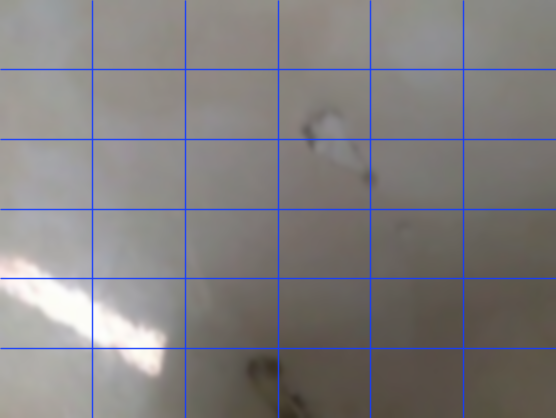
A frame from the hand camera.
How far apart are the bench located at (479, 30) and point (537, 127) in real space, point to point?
1.4cm
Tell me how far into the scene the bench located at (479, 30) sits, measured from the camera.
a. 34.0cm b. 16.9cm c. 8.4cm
c
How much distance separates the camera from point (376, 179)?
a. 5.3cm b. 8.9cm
b
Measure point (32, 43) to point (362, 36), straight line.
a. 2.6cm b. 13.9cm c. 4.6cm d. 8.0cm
c
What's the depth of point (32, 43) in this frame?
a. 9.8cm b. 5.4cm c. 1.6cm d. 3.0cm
a
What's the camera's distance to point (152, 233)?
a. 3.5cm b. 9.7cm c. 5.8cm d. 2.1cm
b
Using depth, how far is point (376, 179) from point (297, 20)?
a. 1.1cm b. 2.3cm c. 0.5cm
b
